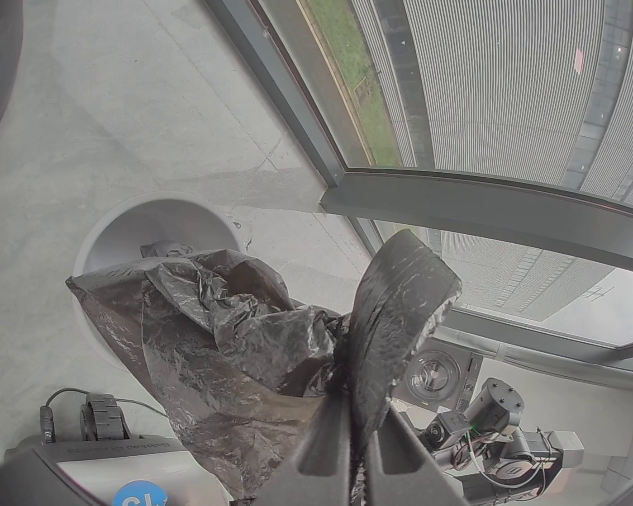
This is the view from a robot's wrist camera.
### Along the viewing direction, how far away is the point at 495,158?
19 inches

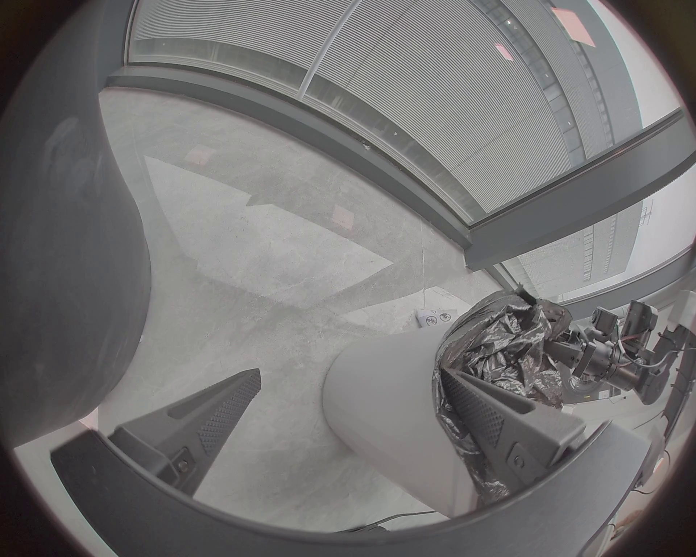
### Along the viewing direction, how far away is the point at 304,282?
12 inches

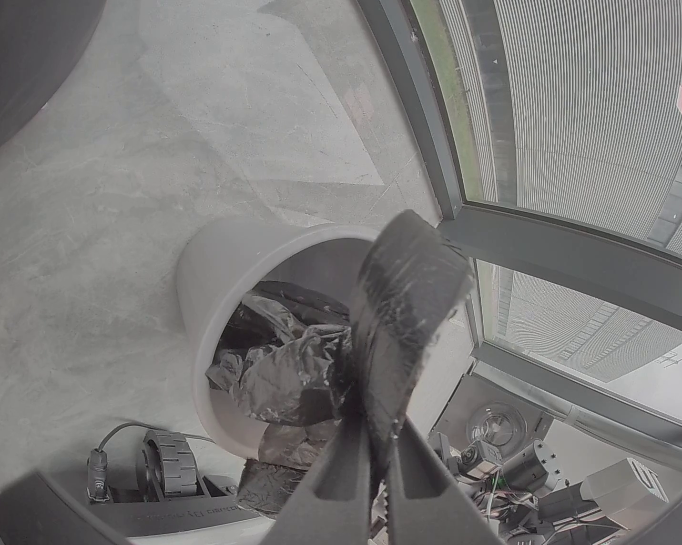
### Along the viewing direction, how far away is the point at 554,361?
51 inches

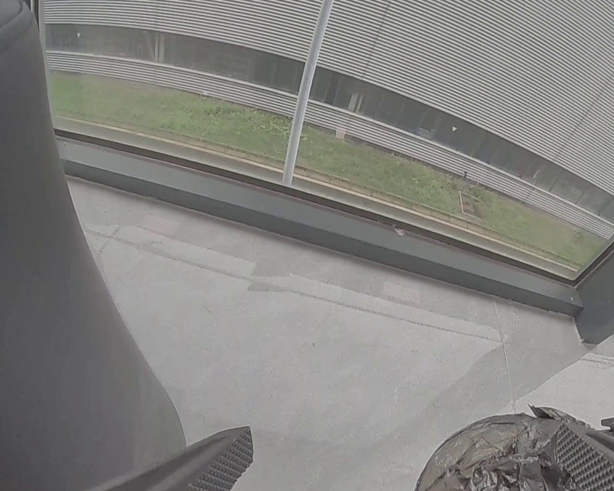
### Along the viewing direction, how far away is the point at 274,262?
24 inches

